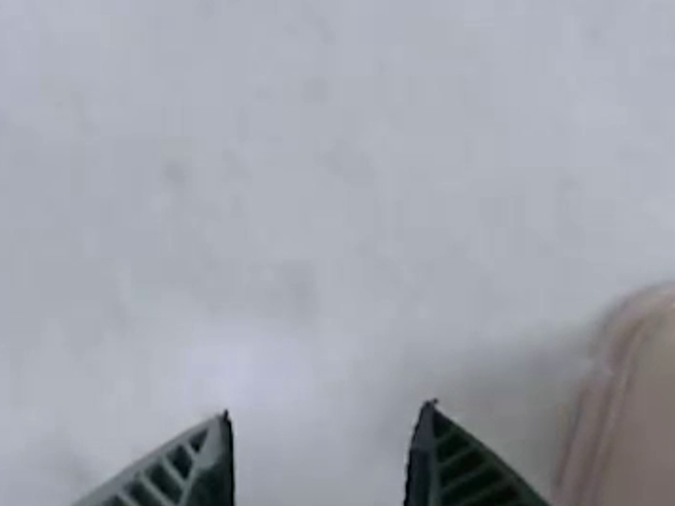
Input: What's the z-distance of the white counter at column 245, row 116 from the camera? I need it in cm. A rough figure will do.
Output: ~16 cm
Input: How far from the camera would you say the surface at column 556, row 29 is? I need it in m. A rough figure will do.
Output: ~0.17 m
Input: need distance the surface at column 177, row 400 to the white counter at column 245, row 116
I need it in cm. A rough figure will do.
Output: ~5 cm
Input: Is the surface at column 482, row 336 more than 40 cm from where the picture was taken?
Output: No
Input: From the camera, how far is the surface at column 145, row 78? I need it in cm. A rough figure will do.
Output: ~16 cm
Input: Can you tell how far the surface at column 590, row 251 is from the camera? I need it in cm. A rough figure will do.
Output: ~17 cm
